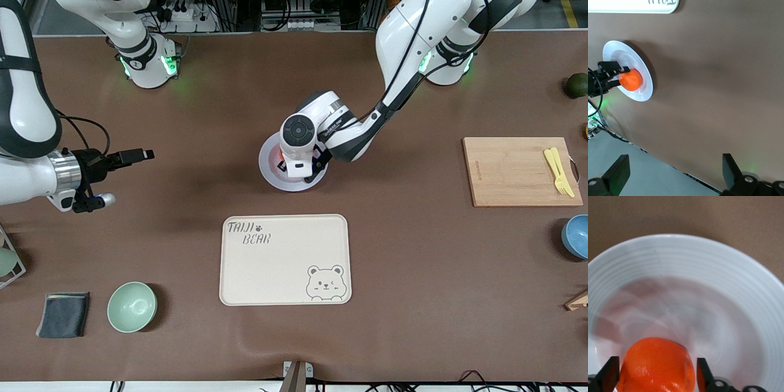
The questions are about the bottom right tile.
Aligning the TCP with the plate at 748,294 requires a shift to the right.
